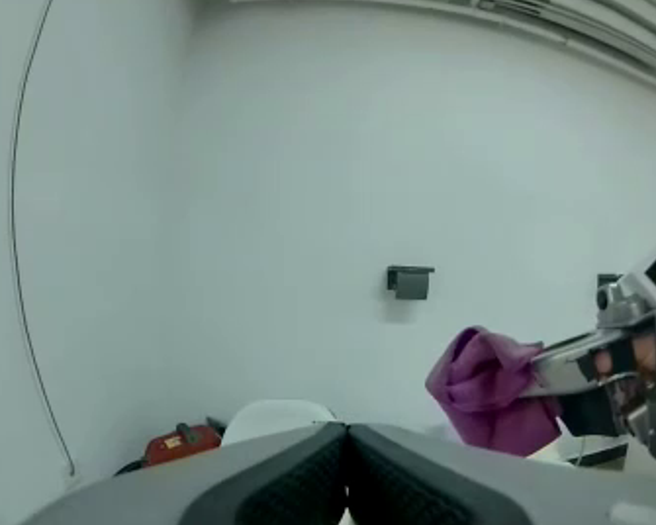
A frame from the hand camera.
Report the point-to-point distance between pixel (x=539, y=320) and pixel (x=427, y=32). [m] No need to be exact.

Around 1.6 meters, point to point.

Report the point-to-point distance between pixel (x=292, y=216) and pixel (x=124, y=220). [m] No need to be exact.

Around 0.7 meters, point to point.

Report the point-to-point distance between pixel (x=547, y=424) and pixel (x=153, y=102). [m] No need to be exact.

Around 1.6 meters, point to point.

